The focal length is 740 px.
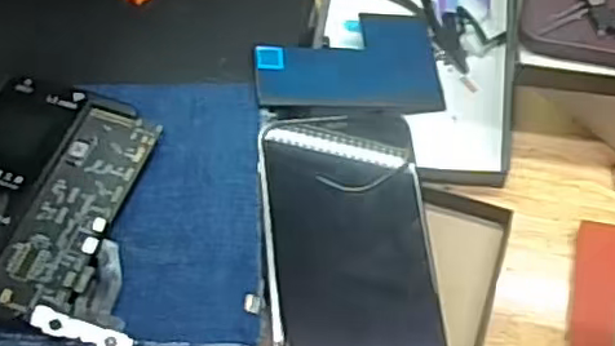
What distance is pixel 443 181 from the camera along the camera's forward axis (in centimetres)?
36.2

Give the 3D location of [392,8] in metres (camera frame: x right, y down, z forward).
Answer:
(0.047, -0.089, 0.408)

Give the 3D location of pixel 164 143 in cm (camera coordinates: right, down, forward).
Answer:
(-6.3, -1.3, 34.9)

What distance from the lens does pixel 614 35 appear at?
0.34 metres

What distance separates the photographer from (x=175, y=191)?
1.115 feet

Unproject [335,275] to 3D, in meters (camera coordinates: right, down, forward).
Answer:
(0.012, 0.044, 0.317)

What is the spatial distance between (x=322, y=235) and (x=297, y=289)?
0.03 meters

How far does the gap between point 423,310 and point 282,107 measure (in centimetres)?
12.1

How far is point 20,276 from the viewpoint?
0.32 m

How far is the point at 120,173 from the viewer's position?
337 millimetres

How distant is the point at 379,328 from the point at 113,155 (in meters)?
0.14

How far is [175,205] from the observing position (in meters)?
0.34

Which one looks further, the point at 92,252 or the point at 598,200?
the point at 598,200

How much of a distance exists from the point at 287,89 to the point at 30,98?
11.5 centimetres

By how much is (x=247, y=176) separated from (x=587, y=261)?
0.536 feet

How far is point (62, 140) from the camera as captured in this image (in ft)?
1.13

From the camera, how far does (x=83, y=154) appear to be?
0.34 meters

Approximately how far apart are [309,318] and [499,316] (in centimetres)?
8.8

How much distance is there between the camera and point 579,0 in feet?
1.14

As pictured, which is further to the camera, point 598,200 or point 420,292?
point 598,200
